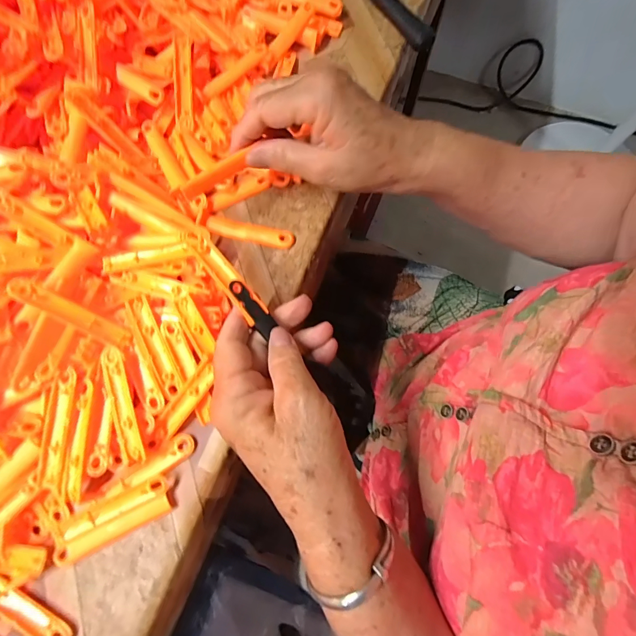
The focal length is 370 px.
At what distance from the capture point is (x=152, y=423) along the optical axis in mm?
246

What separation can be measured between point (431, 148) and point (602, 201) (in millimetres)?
144

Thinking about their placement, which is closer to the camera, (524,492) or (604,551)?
(604,551)

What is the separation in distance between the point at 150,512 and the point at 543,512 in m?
0.229

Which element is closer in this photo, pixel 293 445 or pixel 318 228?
pixel 293 445

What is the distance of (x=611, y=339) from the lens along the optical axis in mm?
200

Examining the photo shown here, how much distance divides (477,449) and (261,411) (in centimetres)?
12.0

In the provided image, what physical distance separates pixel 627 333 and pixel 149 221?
31.7 cm

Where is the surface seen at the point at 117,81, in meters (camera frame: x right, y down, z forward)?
(-0.166, -0.196, 0.309)

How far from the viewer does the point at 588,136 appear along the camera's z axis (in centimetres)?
127.4

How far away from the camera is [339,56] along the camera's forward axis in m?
0.356

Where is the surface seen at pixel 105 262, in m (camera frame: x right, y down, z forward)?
(-0.154, -0.040, 0.269)

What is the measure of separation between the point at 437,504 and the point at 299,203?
0.836ft

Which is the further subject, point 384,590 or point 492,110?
point 492,110

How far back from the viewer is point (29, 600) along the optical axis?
22.8cm

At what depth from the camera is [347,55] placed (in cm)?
35.6

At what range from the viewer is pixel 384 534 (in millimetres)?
219

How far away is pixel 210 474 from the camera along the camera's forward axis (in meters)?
0.251

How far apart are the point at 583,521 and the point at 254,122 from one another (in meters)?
0.292

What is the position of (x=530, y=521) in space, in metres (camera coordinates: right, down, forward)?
(0.107, 0.103, 0.188)

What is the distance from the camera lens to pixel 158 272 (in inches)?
10.52

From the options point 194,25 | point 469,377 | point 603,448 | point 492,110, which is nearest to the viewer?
point 603,448

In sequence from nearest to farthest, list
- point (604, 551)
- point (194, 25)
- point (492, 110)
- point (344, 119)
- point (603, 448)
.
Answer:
point (604, 551), point (603, 448), point (344, 119), point (194, 25), point (492, 110)
